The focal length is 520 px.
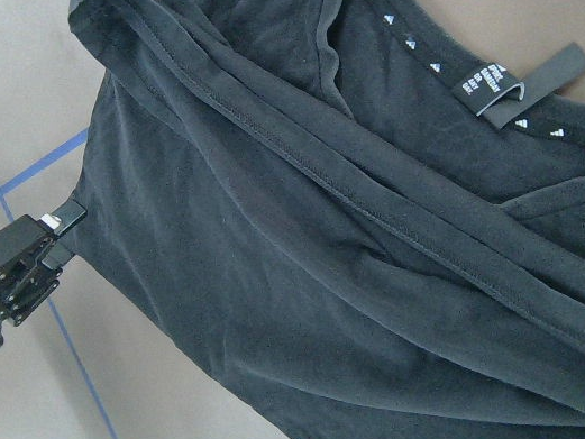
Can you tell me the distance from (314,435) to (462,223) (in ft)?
0.782

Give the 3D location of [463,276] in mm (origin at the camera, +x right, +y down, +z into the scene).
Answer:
(106, 36, 327)

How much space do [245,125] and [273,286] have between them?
5.10 inches

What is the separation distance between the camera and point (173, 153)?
43.0cm

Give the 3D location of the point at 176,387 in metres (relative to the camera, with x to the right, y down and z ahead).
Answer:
(-0.120, 0.174, 0.542)

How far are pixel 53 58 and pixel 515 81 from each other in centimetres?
40.6

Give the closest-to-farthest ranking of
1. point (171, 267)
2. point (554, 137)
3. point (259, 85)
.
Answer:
point (554, 137) < point (259, 85) < point (171, 267)

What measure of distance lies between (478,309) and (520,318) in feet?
0.079

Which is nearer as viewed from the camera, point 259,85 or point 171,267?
point 259,85

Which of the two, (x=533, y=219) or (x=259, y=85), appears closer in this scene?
(x=533, y=219)

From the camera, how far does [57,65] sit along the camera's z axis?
0.478 metres

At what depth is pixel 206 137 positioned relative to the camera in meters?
0.400

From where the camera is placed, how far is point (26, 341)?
680 mm

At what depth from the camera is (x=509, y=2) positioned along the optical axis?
0.905 feet

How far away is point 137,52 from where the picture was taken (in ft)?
1.352

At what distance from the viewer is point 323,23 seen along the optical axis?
1.066 feet

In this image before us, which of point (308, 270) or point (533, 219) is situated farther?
point (308, 270)

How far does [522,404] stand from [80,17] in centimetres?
41.2

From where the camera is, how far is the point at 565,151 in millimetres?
286

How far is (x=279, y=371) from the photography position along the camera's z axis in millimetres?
435

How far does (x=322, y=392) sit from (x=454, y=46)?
27.1 cm

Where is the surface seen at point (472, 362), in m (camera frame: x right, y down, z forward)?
(0.112, 0.089, 0.330)

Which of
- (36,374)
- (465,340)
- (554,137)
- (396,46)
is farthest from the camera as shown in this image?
(36,374)
